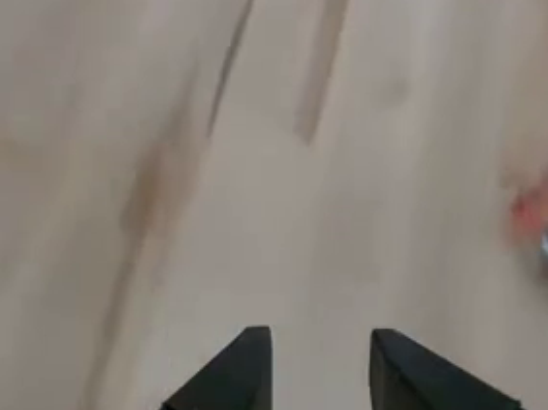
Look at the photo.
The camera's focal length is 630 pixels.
What is the distance between the camera and point [430, 111] (cm)? Tell me briefly.
Answer:
It's roughly 29.6 centimetres from the lens.
the depth at point [103, 115] (cm)? Tell me briefly.
Answer:
I'd estimate 25.2 centimetres.
How do point [297, 395] and point [388, 352] compare, which is closer to the camera? Tell me briefly.
Answer:
Point [388, 352] sits closer.
